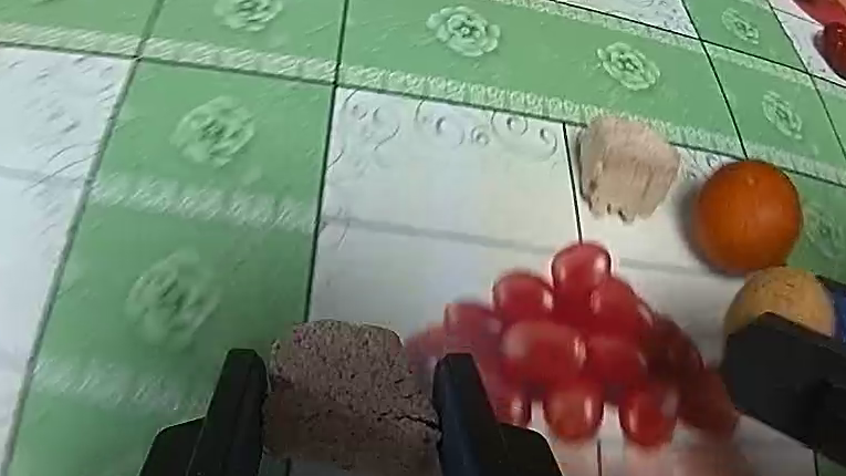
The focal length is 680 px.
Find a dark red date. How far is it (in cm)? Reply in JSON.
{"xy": [845, 51], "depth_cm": 23.5}
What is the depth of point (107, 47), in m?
0.19
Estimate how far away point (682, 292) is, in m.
0.17
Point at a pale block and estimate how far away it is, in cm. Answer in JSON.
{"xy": [627, 167], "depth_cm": 16.6}
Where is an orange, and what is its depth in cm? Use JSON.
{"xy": [749, 217], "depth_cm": 15.3}
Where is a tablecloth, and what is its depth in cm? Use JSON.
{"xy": [179, 110], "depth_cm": 18.1}
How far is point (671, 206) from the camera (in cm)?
18.3
